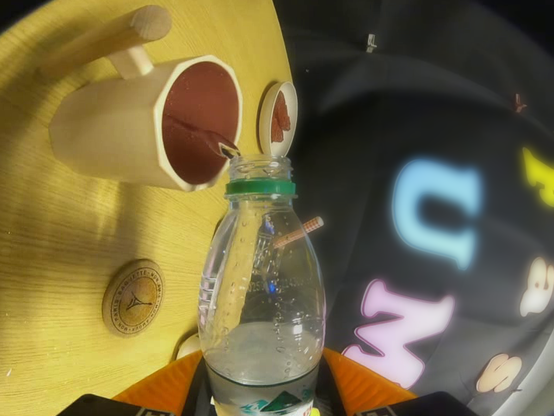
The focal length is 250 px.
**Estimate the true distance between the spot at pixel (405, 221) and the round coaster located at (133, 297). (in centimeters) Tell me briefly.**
approx 64.6 centimetres

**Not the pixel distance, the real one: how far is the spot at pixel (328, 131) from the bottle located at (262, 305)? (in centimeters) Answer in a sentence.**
That's roughly 74.2 centimetres.

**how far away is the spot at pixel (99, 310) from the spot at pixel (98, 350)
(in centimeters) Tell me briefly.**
Approximately 4.9 centimetres.

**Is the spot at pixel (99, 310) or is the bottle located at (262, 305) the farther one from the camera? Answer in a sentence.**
It would be the spot at pixel (99, 310).

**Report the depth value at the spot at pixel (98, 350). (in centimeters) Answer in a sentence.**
The spot at pixel (98, 350) sits about 15.5 centimetres away.

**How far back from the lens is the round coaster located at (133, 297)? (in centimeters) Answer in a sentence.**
That's 20.5 centimetres.

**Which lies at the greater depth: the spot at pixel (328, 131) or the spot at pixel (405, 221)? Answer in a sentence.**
I think the spot at pixel (328, 131).

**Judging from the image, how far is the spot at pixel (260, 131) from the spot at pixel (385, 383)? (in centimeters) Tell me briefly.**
Around 46.1 centimetres, point to point.

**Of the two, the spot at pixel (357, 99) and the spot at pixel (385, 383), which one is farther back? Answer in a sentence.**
That's the spot at pixel (357, 99).

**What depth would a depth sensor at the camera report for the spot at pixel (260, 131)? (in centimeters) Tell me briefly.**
Estimated at 45.7 centimetres.

